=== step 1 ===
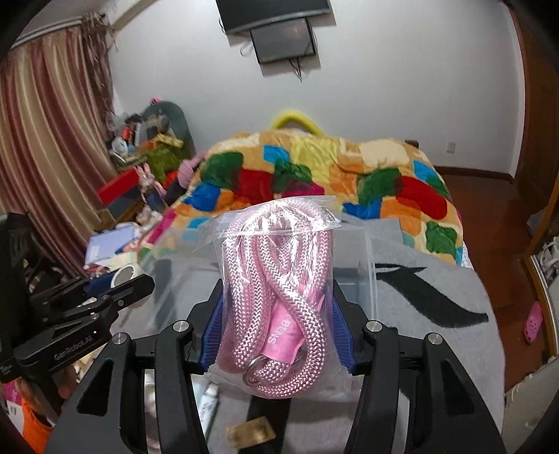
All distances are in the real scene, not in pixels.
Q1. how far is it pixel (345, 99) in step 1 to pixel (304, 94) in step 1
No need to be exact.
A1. 30 cm

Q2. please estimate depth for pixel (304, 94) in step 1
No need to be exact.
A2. 131 cm

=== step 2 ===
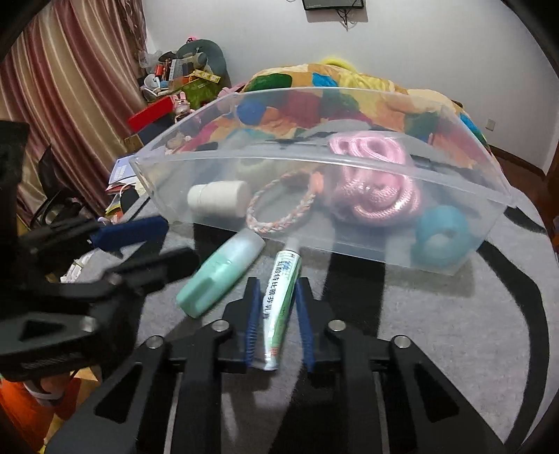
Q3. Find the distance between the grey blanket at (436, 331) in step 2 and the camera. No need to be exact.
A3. 9 cm

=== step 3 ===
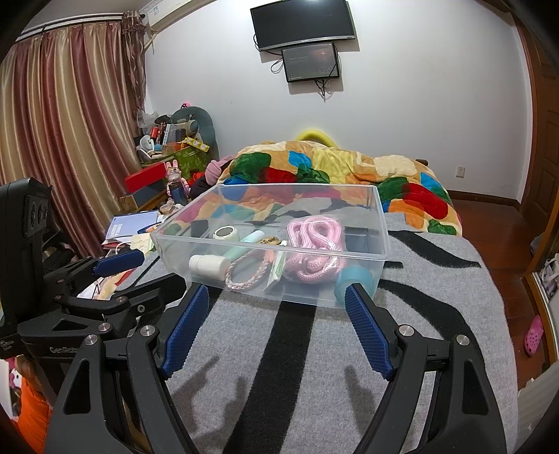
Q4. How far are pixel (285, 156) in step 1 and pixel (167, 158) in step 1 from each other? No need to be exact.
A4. 120 cm

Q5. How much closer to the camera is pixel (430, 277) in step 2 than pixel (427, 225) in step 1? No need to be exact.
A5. 32 cm

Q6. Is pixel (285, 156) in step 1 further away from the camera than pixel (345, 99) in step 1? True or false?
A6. false

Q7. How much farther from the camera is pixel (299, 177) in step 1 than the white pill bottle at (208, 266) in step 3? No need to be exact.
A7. 48 cm

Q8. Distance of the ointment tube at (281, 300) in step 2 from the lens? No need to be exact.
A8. 11 cm

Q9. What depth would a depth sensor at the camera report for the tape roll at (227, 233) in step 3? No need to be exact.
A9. 31 cm

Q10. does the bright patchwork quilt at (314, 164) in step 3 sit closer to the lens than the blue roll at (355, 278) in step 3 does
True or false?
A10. false

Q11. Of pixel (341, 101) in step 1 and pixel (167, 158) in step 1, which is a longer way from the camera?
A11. pixel (167, 158) in step 1

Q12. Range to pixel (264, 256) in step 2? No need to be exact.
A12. 15 cm

